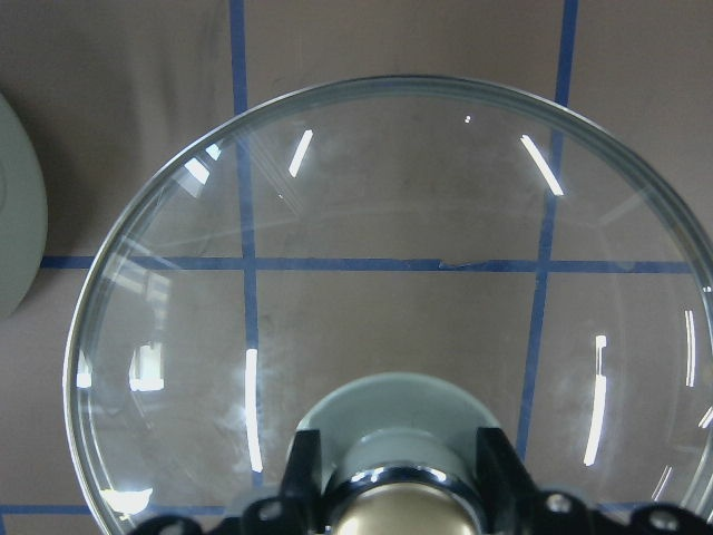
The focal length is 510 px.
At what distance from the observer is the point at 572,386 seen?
1.446 ft

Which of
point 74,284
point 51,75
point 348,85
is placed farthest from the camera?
point 74,284

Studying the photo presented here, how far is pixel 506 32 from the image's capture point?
366 millimetres

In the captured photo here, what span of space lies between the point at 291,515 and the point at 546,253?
0.349 metres

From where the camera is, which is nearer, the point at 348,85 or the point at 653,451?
the point at 348,85

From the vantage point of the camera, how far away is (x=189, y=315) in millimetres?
390

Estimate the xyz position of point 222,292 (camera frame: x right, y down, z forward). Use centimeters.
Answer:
(-11.1, 2.3, 40.7)

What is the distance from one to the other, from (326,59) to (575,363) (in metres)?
0.316

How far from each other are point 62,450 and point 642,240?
0.524 m

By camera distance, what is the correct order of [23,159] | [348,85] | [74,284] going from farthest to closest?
[74,284]
[23,159]
[348,85]

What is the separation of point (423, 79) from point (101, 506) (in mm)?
205

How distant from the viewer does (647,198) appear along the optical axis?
0.205m

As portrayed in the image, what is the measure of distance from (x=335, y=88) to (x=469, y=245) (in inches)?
9.34

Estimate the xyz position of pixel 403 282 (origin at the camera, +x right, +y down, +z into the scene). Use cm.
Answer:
(3.3, 1.5, 41.7)

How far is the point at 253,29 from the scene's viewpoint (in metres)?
0.363

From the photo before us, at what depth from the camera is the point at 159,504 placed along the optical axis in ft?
0.907

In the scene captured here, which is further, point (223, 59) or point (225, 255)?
point (225, 255)

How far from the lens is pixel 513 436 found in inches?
17.85

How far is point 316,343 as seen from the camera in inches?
16.66

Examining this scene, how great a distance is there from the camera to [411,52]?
369 millimetres

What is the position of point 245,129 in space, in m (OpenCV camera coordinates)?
(-0.046, -0.053, 0.202)

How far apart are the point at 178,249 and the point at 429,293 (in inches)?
7.76

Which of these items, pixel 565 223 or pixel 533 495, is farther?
pixel 565 223
